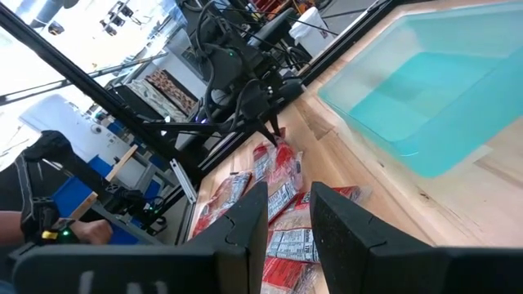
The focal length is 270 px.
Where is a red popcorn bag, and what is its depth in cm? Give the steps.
Pixel: (233, 186)
Opposite edges: (195, 225), (249, 171)
Size in pixels = √((249 − 195)² + (225 − 171)²) = 76 px
True size ≈ 16.3 cm
Distance from the camera = focal length × true size / size in pixels = 270 × 16.3 / 76 = 57.9 cm
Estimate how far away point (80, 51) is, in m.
4.05
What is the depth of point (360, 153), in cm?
37.7
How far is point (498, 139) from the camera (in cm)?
24.6
